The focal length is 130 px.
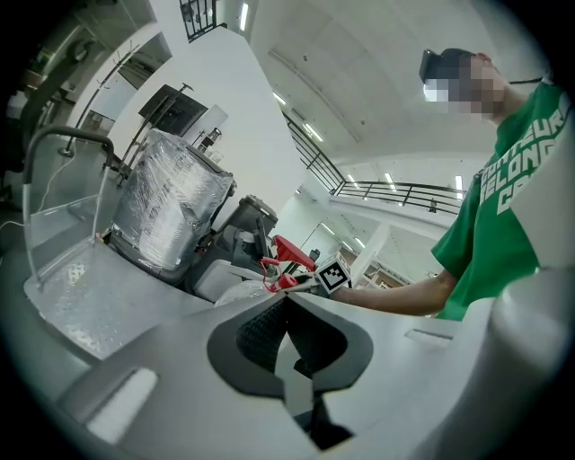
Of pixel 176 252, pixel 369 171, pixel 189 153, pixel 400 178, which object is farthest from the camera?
pixel 369 171

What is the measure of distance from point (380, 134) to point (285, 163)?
4.56 metres

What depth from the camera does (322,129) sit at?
6.12 meters

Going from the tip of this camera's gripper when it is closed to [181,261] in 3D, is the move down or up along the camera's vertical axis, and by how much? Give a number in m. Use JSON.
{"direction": "down", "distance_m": 0.204}

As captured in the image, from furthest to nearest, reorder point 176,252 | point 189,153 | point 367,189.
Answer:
point 367,189, point 176,252, point 189,153

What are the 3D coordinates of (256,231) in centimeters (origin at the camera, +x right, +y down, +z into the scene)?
(-24.8, 2.9, 112.5)

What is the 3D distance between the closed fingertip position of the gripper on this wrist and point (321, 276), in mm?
225

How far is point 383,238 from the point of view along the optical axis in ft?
8.48

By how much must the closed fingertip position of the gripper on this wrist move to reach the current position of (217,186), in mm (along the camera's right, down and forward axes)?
(-475, -338, 749)

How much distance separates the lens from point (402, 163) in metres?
4.56

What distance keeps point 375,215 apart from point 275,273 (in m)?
2.96

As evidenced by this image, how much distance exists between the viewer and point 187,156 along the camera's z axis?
0.68 metres

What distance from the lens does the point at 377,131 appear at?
3977mm

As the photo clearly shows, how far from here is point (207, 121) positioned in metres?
1.55

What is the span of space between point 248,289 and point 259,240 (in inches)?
26.86

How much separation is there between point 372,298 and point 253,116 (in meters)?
2.88

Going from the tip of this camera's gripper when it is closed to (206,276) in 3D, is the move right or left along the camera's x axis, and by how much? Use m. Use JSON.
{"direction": "left", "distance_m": 0.607}

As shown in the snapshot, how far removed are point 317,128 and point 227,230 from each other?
770.9cm

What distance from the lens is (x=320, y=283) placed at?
12.56 inches

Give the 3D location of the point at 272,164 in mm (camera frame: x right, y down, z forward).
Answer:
(-249, -1162, 2378)

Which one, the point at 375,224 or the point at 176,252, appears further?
the point at 375,224

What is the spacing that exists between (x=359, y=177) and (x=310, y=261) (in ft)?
24.48

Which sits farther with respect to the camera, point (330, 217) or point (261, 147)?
point (330, 217)

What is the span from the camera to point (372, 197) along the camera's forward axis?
374.8 centimetres

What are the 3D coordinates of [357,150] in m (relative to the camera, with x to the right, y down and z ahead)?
(3.261, -3.572, 5.395)

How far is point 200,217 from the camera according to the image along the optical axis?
88.5 centimetres

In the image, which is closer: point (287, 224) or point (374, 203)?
point (374, 203)
